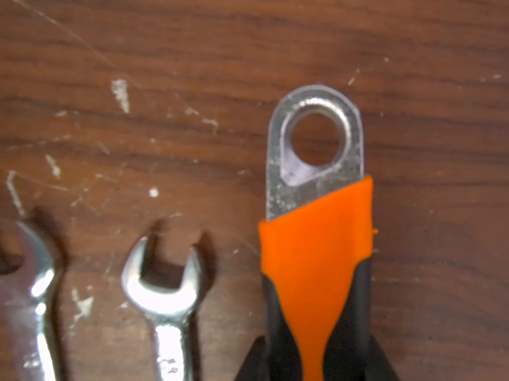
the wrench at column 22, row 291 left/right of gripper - Left.
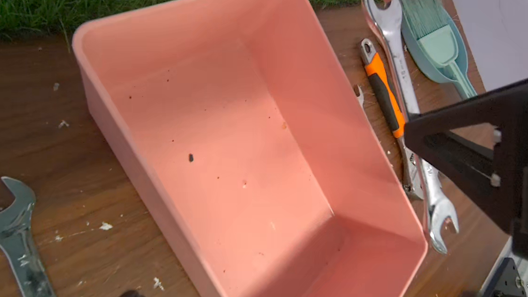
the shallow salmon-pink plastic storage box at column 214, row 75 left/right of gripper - Left.
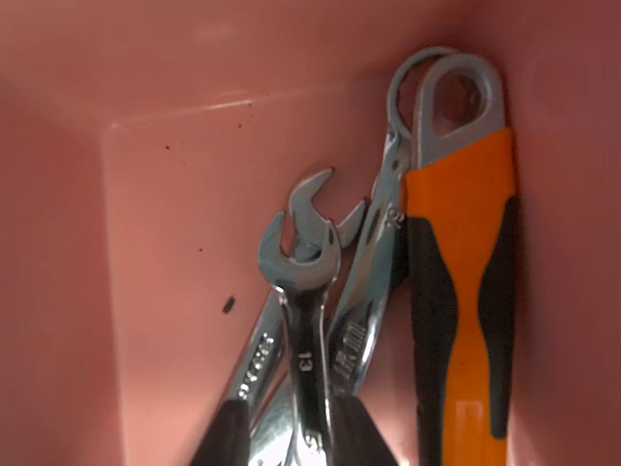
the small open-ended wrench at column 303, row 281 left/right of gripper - Right.
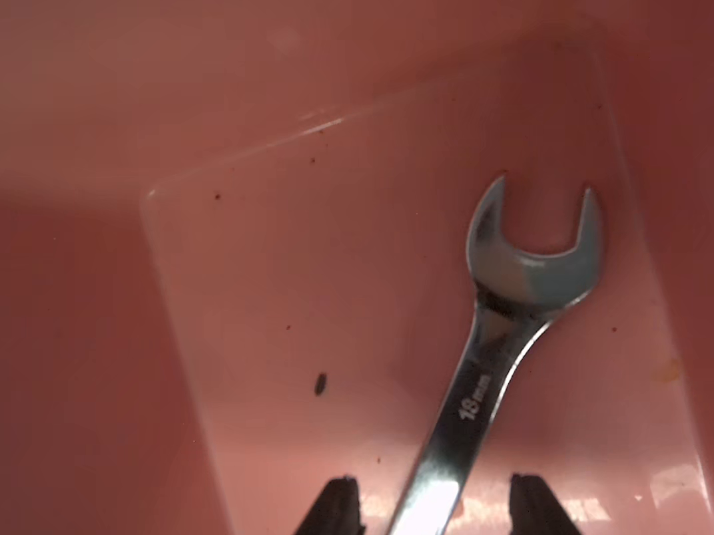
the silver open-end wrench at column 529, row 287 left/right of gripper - Right.
